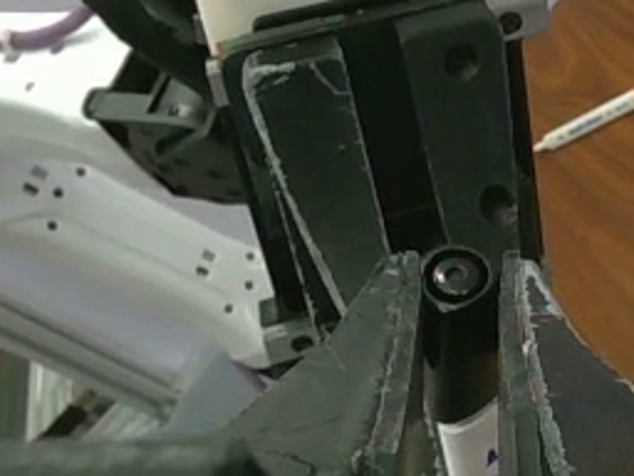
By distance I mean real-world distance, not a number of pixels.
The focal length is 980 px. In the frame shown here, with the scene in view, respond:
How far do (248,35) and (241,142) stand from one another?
24 millimetres

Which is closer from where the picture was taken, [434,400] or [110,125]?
[434,400]

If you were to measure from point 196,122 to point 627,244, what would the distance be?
0.393 m

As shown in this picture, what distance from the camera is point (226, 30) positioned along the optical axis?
0.221 metres

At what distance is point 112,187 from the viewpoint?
56.9 cm

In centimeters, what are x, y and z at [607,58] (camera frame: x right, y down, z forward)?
(23.2, -14.3, 74.9)

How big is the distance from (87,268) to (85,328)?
0.391 metres

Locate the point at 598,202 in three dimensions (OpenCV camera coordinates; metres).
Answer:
(0.201, -0.025, 0.679)

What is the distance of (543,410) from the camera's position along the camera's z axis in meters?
0.088

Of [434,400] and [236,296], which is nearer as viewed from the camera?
[434,400]

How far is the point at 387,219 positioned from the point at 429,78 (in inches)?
1.26

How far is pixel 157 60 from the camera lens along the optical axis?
31.1 centimetres

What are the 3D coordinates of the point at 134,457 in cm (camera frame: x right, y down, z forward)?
(-0.7, 0.8, 3.8)

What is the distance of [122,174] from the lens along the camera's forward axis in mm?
420

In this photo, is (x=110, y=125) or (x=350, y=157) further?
(x=110, y=125)

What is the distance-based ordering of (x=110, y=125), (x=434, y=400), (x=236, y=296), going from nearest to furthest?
(x=434, y=400)
(x=110, y=125)
(x=236, y=296)

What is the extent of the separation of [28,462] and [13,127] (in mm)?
409

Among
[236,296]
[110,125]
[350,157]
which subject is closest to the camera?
[350,157]

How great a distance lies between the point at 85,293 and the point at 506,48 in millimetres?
761

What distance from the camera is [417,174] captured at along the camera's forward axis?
212mm

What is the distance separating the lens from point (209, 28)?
22.1cm

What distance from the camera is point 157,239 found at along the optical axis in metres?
0.577

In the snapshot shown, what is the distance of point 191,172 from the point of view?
360 mm
